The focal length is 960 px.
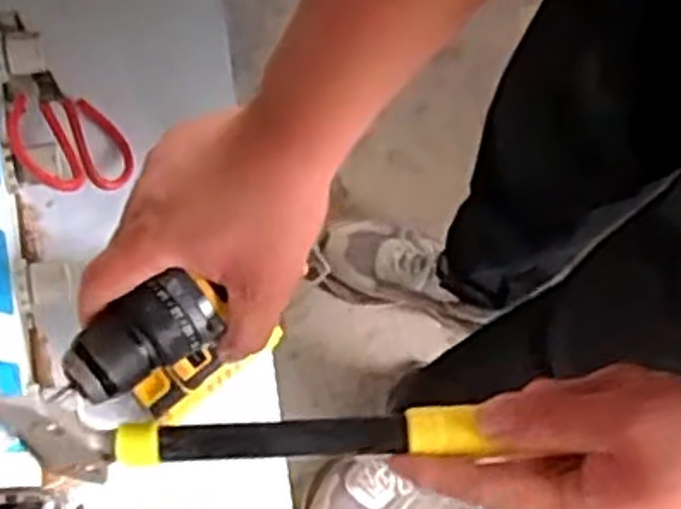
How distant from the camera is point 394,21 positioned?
41.1cm

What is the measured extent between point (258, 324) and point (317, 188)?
7.5 cm

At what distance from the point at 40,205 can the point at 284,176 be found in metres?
0.342

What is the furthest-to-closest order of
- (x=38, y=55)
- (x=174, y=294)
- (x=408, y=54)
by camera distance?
(x=38, y=55)
(x=174, y=294)
(x=408, y=54)

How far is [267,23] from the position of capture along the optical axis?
1.387m

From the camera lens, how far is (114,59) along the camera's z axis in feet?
2.704

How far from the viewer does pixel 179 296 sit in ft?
1.550

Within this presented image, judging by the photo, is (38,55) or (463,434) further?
(38,55)

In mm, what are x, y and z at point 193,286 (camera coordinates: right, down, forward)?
(-73, 16, 472)

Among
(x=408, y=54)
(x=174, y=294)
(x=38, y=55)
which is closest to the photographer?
(x=408, y=54)

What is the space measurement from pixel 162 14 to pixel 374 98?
45.1cm

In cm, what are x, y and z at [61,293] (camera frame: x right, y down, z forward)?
(-19.6, 2.6, 65.9)

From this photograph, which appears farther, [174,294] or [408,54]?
[174,294]

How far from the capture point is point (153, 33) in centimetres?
83.4

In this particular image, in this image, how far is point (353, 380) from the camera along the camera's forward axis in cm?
135.1

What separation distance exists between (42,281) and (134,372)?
0.697ft

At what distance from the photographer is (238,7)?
55.97 inches

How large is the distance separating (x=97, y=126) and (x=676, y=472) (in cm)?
49.4

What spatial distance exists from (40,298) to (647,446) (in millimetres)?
415

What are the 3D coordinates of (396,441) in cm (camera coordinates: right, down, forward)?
(2.6, 8.8, 45.5)

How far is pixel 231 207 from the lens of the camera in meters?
0.449

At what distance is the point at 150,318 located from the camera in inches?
18.54
